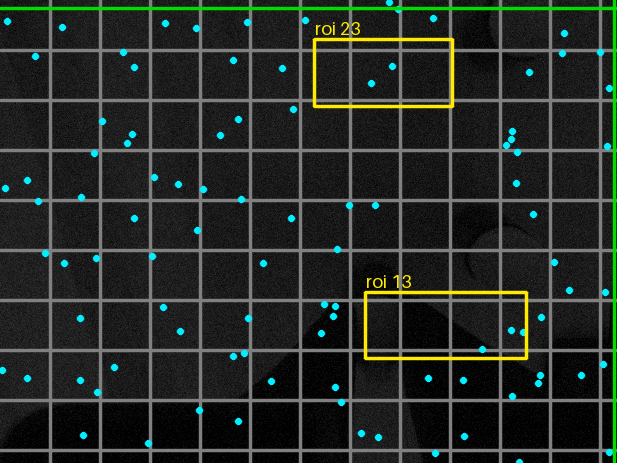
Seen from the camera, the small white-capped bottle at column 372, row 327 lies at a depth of 9.8 cm.
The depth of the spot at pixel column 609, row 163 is 11.5 cm.
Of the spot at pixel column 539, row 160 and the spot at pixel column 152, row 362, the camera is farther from the spot at pixel column 152, row 362.
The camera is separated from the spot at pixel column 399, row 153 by 12.2 cm.
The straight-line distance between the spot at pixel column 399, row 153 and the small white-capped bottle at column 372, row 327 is 5.3 cm.
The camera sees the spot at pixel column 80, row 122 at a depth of 13.4 cm.
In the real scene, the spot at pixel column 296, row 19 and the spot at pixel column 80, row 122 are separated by 7.4 cm, point to point.
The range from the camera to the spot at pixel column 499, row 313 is 13.2 cm.
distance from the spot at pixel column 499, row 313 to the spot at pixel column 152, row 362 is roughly 12.4 cm
